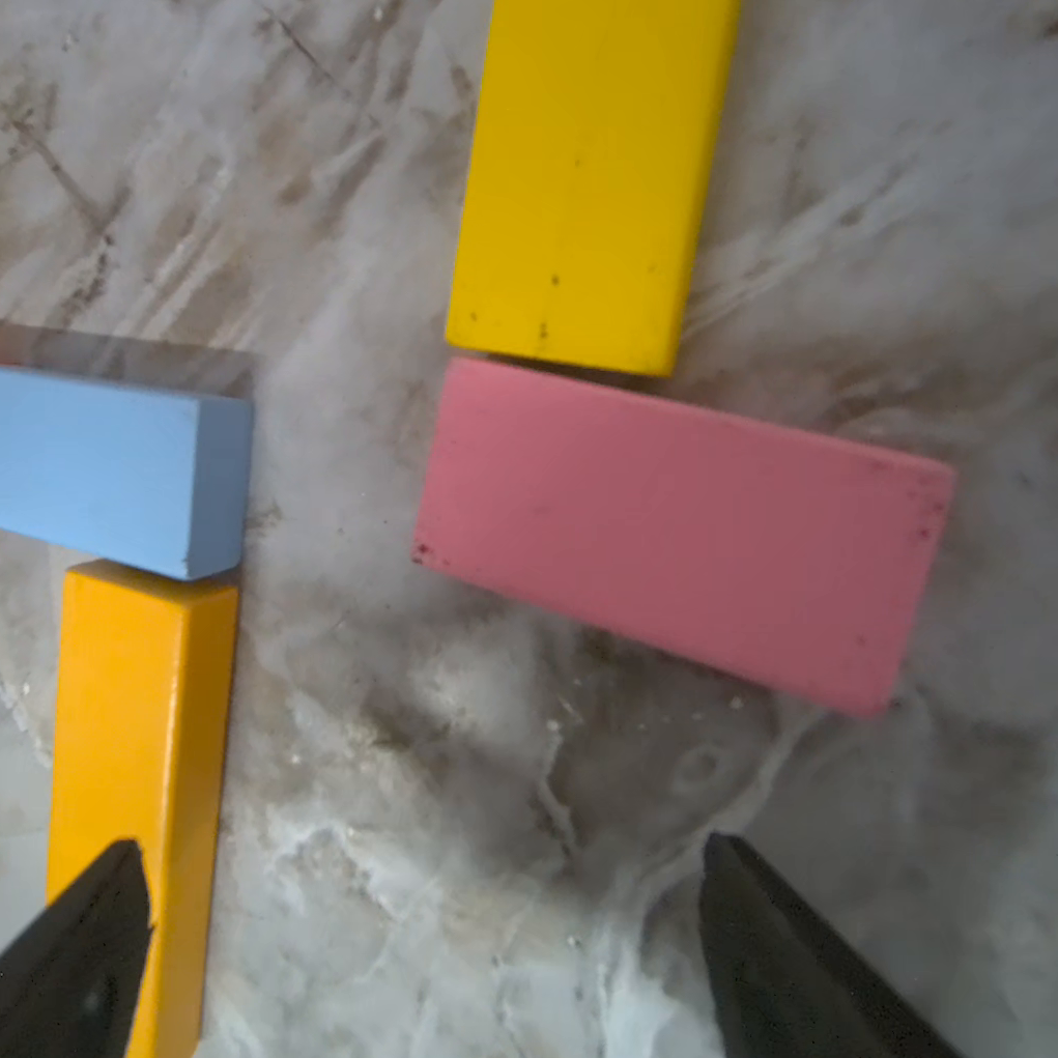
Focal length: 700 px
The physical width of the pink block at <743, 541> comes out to 2.8 centimeters.
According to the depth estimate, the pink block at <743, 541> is 8.3 centimeters from the camera.
